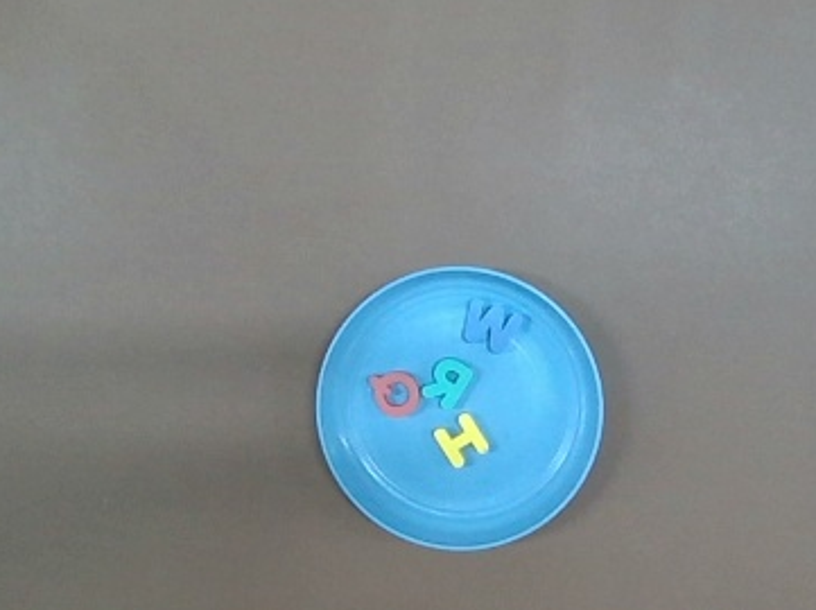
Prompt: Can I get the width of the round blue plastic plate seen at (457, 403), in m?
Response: roughly 0.197 meters

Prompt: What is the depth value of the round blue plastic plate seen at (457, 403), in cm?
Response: roughly 61.9 centimeters

